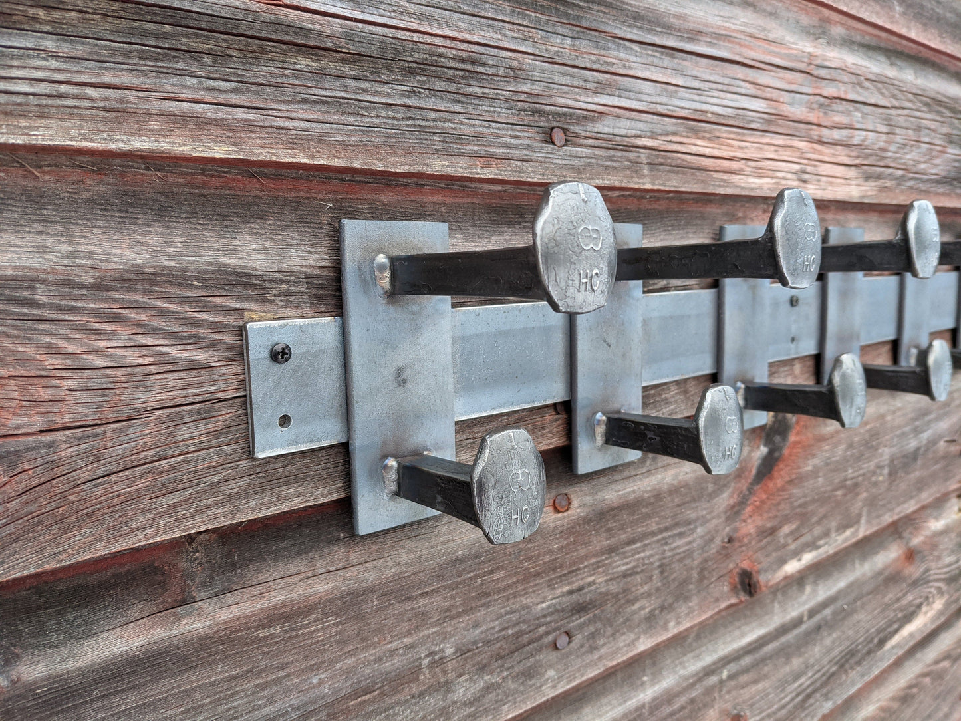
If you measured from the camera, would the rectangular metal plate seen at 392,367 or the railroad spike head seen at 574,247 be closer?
the railroad spike head
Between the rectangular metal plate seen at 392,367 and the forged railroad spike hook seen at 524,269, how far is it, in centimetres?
8.3 centimetres
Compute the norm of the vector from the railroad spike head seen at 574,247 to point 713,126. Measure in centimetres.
21.4 centimetres
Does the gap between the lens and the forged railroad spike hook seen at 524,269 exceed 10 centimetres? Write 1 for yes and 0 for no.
1
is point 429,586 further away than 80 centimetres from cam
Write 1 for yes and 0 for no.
0
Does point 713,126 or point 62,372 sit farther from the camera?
point 713,126
